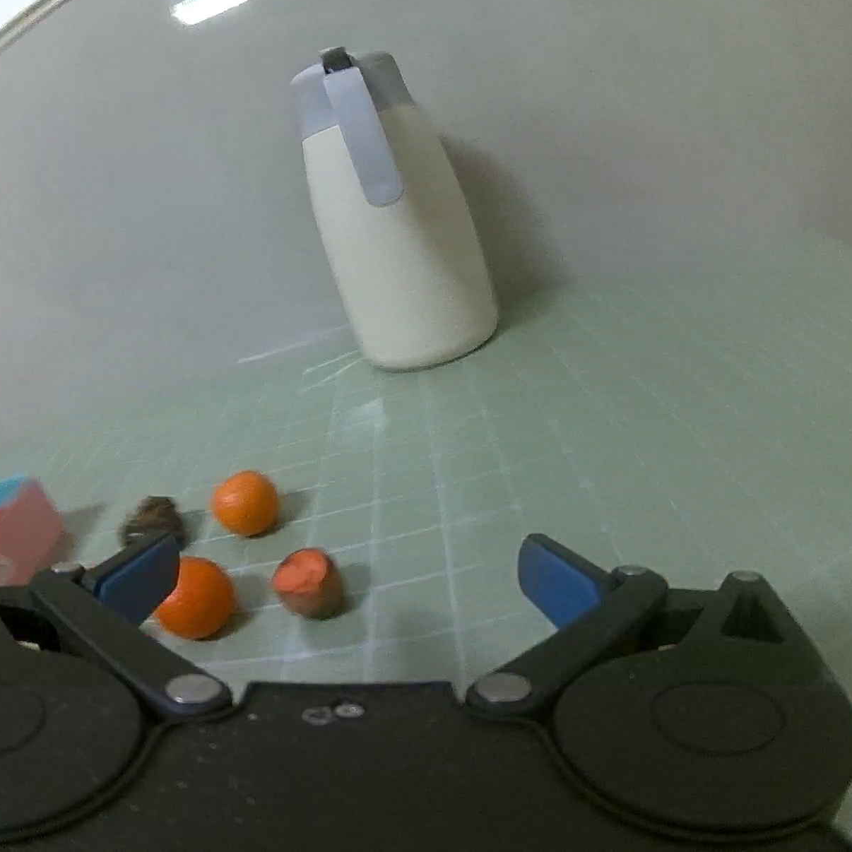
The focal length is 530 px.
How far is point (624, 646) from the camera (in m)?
0.07
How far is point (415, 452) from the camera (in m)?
0.32
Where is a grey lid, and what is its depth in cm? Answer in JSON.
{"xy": [316, 106], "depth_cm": 35.2}
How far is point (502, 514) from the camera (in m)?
0.24
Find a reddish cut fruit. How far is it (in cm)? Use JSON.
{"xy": [309, 582], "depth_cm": 21.1}
